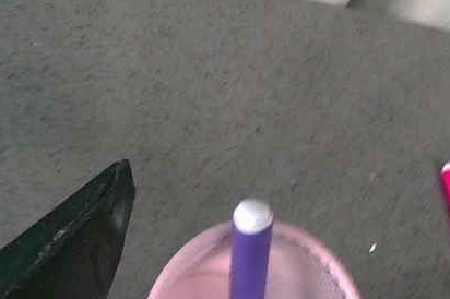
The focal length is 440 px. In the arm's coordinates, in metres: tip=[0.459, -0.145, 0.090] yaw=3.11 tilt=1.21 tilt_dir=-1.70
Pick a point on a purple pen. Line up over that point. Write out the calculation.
Purple pen: pixel (253, 217)
Spot straight below the gripper: (230, 272)
Gap right in the picture: about 0.005 m
Gap up in the picture: about 0.014 m
Picture right, in the arm's axes = (cos(yaw), sin(yaw)) = (cos(3.11), sin(3.11)) = (-1.000, 0.032)
Picture up, in the arm's axes = (-sin(yaw), cos(yaw)) = (-0.032, -1.000)
Move = gap right * picture right + gap up * picture up = 0.005 * (-1.000, 0.032) + 0.014 * (-0.032, -1.000) = (-0.005, -0.014) m
Goal = tip + move = (0.459, -0.145) + (-0.005, -0.014) = (0.454, -0.159) m
Distance to move = sqrt((-0.005)^2 + (-0.014)^2) = 0.015 m
Lined up already (within 0.02 m)? 0.015 < 0.02, so yes
